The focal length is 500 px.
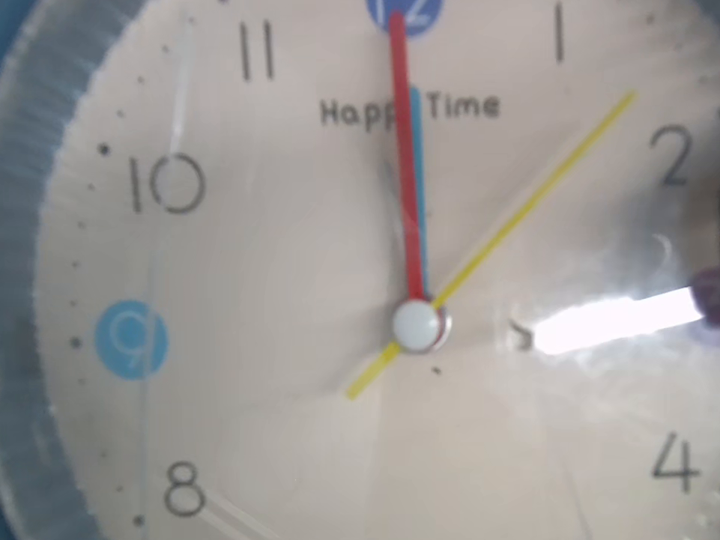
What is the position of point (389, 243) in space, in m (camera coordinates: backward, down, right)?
(-0.086, -0.004, 0.006)

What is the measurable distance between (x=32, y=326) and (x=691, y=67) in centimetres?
10.8

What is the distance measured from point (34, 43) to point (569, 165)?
7.9 cm

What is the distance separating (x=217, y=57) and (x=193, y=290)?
36 mm

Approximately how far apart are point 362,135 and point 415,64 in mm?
13

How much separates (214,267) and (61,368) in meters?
0.028

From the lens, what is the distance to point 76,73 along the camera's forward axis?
89 mm

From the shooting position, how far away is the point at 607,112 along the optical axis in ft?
0.252

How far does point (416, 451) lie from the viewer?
0.080 meters

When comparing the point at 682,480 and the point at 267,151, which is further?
the point at 267,151

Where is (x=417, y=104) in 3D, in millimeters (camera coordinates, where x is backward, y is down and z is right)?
(-86, -25, 10)

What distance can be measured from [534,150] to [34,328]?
0.083 metres

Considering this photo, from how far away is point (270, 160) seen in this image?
92mm

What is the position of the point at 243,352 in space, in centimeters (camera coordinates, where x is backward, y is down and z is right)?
(-9.0, 1.4, -1.9)

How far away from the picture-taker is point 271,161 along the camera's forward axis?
0.092 m

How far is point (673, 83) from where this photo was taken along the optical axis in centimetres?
7.3

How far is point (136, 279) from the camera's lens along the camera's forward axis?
0.094 m

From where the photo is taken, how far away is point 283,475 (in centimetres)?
8.5

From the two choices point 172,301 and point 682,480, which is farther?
point 172,301

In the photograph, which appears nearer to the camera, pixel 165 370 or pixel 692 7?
pixel 692 7

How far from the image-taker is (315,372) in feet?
0.285
